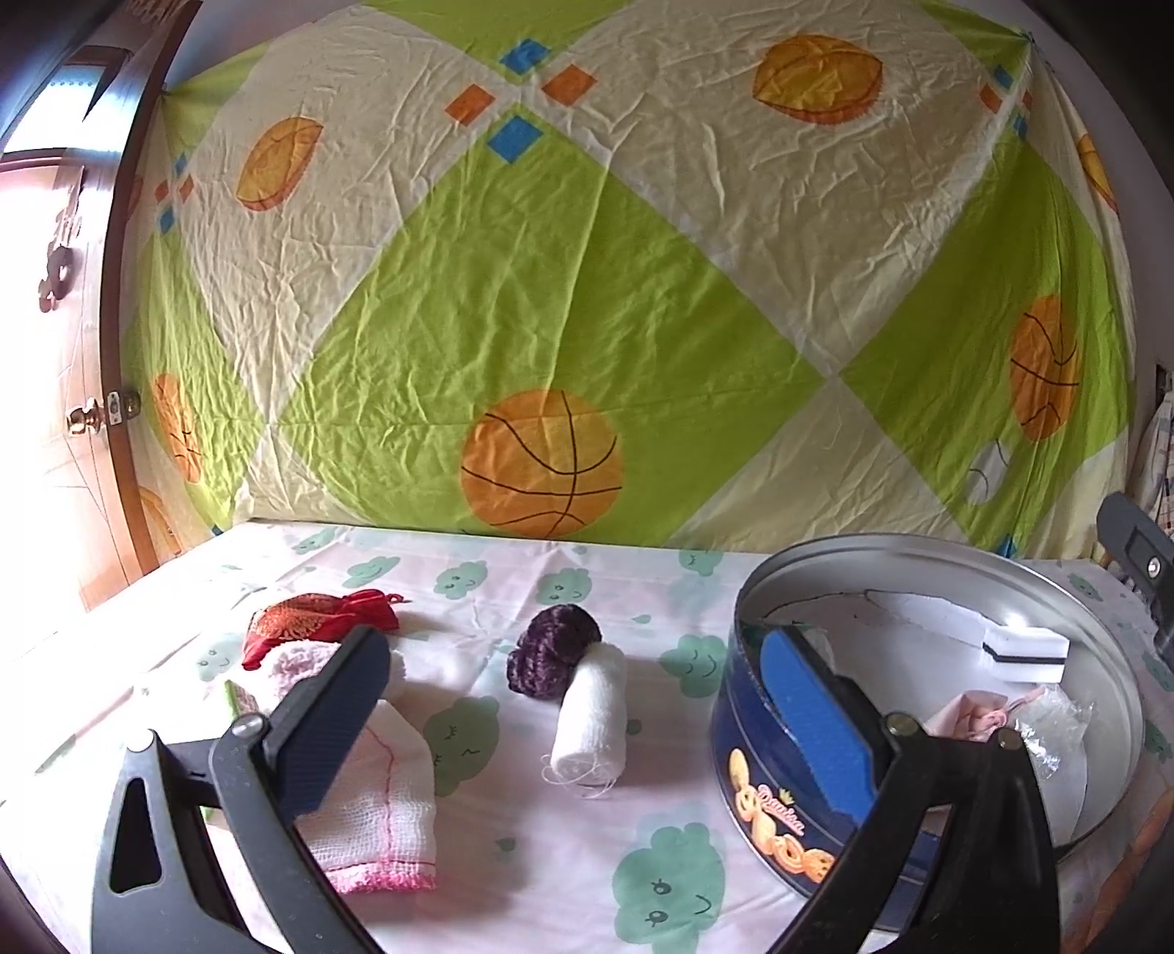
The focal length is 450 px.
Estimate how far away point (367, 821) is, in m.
0.134
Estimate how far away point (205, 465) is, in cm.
47.0
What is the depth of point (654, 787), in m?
0.176
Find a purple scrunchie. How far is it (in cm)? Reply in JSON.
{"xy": [540, 671], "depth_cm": 21.9}
